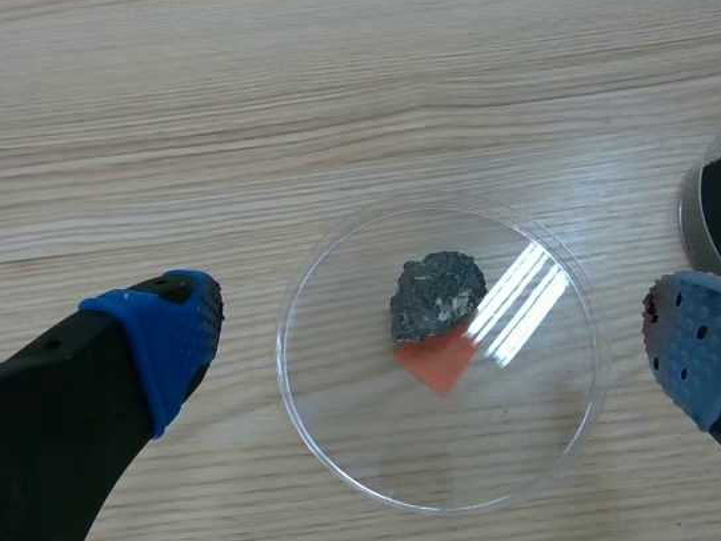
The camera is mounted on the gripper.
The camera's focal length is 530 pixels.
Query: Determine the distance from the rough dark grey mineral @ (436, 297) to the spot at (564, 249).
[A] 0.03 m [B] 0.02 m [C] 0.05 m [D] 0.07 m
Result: C
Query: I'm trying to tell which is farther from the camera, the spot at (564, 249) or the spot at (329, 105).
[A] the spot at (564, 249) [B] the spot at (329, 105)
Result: B
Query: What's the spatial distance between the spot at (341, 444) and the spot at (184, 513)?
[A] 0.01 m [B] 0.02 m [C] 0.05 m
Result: C
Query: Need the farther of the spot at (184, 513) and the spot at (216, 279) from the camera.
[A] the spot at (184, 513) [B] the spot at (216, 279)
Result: B
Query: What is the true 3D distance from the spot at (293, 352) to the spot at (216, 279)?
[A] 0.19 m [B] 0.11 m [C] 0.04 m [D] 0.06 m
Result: C
